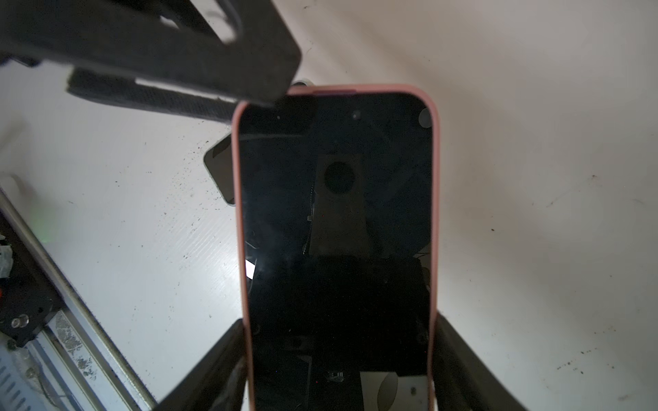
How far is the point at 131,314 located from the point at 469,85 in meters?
0.45

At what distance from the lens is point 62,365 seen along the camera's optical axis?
25.7 centimetres

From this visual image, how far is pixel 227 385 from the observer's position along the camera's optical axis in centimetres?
8.0

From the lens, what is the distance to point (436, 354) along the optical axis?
0.09m

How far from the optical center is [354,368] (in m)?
0.10

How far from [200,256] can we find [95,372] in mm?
162

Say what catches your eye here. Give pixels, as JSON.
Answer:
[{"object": "pink phone case", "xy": [240, 213]}]

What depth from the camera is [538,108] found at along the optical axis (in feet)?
0.83

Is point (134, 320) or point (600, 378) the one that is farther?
point (134, 320)

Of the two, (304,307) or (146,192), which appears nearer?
(304,307)

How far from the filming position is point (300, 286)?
0.09m

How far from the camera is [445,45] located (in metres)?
0.27

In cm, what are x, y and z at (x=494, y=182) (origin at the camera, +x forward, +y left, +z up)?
(24.6, -17.1, 1.9)

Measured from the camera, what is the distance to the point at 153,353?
0.25m

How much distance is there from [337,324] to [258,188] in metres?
0.06

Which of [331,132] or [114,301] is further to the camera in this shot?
[114,301]

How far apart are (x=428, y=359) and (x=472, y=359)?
0.02 meters

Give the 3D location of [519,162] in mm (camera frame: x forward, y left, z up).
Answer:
(247, -198, 39)
